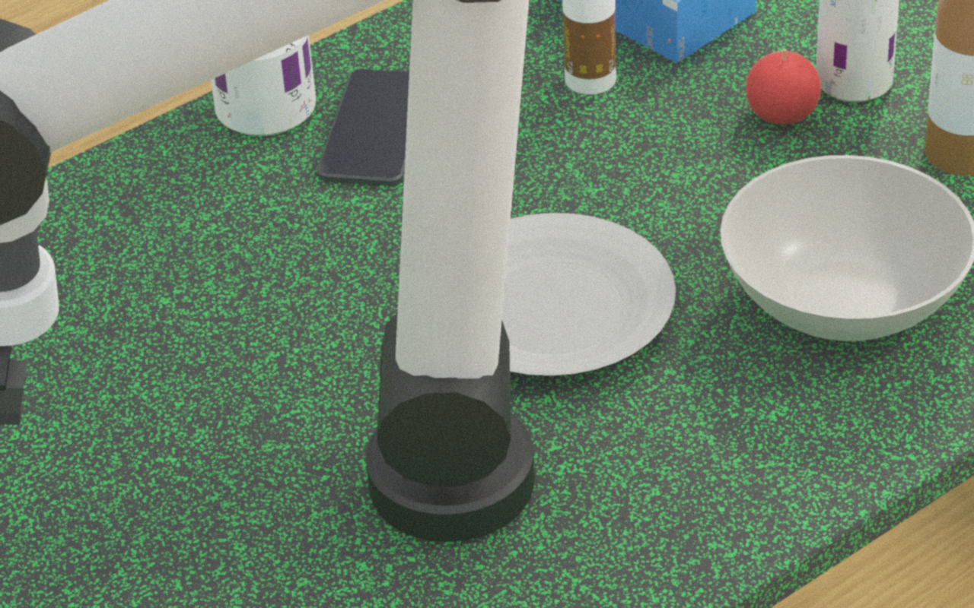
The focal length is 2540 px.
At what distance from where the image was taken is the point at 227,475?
1.78 meters

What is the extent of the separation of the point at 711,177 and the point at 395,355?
41.9 cm

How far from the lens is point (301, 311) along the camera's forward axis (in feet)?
6.26

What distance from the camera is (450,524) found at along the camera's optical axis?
1.71 m

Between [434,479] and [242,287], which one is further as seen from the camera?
[242,287]

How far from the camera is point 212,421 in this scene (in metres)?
1.82

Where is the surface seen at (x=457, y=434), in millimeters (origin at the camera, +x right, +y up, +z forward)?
(-19, -85, 1666)

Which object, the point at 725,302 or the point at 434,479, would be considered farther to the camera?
the point at 725,302

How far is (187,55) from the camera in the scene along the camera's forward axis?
4.834 ft

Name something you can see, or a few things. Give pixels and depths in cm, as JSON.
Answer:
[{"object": "phone", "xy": [368, 131], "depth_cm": 206.0}, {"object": "plate", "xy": [580, 293], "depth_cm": 190.4}]

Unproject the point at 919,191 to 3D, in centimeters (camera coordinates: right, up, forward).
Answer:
(32.4, 8.5, 190.4)

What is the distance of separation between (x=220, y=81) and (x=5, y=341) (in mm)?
476

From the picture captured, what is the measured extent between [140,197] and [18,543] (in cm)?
37.7

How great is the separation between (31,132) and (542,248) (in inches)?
21.38

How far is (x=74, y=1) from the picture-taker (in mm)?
3323

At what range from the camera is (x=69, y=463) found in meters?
1.80

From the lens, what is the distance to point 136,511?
1759 mm
